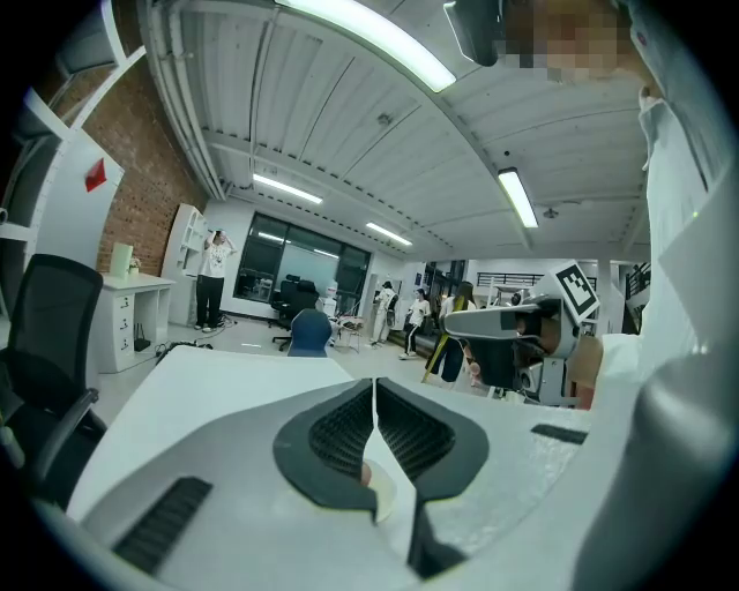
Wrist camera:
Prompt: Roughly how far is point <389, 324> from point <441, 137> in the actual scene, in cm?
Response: about 424.6 centimetres

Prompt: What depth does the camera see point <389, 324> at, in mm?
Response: about 4810 millimetres

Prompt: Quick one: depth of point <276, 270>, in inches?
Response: about 161.5 inches

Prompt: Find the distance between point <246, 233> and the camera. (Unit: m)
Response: about 3.533 metres

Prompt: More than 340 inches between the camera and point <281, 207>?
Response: no

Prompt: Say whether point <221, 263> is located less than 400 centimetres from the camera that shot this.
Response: yes

